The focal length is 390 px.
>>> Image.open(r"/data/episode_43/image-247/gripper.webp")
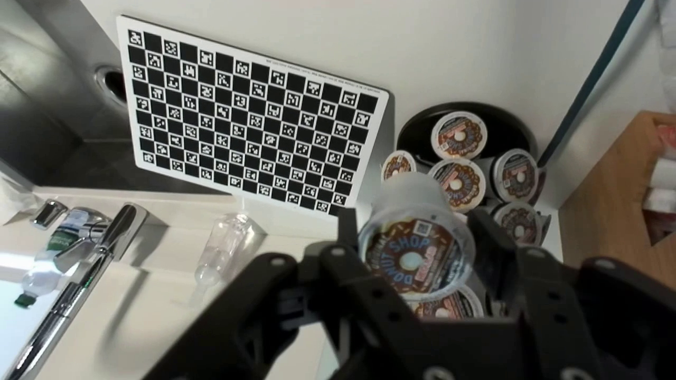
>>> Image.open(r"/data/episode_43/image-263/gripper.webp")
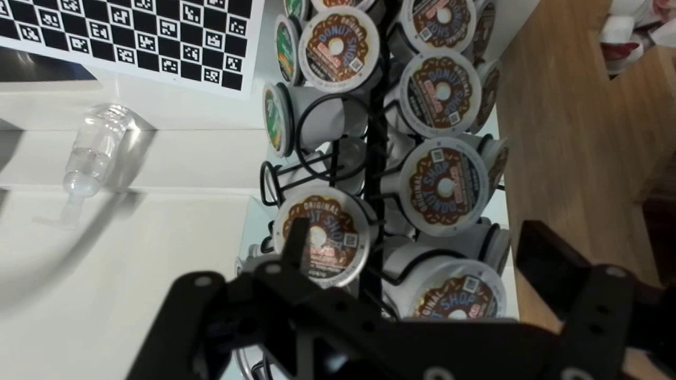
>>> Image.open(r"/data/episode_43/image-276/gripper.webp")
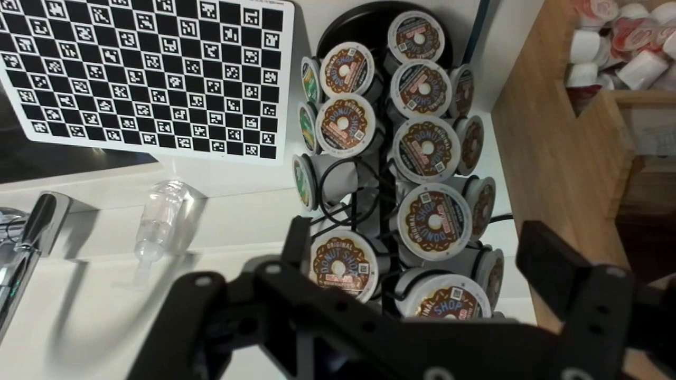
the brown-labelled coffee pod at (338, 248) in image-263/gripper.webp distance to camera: 7 in
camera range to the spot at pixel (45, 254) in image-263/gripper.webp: 23 in
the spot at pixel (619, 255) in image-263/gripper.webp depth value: 9 in
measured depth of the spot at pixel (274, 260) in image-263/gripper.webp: 5 in
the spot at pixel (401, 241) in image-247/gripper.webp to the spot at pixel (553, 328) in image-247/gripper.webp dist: 3 in
